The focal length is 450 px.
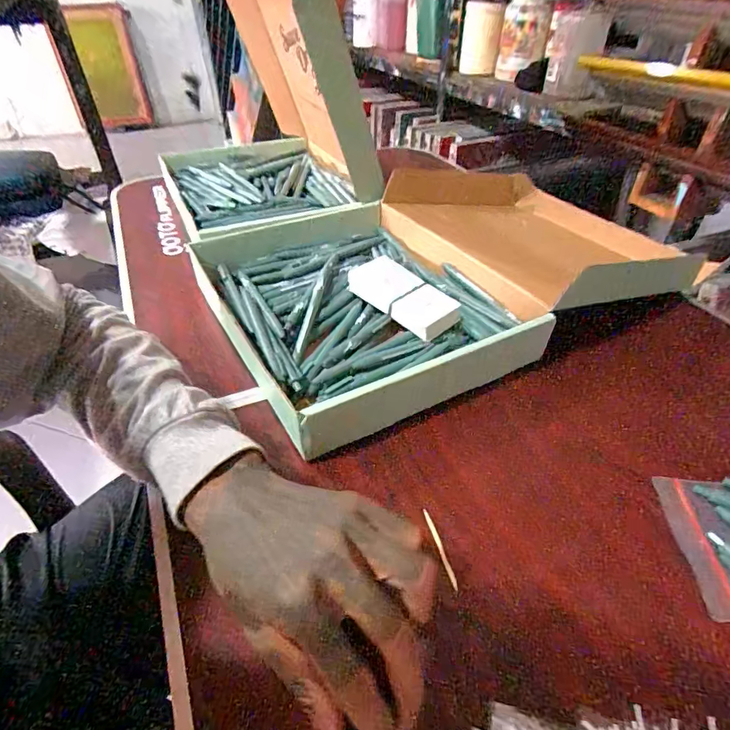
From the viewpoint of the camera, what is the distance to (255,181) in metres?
0.689

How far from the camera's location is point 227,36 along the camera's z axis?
208.5 cm

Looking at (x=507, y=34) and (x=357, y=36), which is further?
(x=357, y=36)

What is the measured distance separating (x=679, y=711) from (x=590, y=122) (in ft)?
3.081

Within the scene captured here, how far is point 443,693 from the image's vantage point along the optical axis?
0.759ft

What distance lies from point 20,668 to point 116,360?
0.283m

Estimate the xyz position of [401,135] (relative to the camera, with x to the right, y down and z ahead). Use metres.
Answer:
(0.099, -0.619, 1.246)

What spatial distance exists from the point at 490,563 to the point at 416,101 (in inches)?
49.86

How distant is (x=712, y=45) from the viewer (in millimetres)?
526

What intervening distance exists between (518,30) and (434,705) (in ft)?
3.717

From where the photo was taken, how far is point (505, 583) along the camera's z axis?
28.4 centimetres

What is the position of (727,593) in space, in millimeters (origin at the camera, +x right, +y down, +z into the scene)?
(224, 142, 274)

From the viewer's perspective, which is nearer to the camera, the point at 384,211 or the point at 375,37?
the point at 384,211

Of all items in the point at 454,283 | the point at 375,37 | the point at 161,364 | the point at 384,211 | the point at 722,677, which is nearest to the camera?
the point at 722,677

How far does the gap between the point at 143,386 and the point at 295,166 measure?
20.48 inches

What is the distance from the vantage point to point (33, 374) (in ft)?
1.012

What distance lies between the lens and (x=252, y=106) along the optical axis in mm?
2009

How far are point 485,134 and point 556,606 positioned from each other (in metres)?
1.023

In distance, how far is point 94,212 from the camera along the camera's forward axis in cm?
146.7

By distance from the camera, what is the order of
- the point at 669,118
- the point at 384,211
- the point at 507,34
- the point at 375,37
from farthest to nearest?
the point at 375,37 → the point at 507,34 → the point at 669,118 → the point at 384,211

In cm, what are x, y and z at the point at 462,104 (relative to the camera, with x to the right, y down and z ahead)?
(23.1, -61.4, 109.2)

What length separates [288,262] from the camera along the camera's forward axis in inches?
20.92

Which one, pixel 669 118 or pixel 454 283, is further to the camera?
pixel 669 118
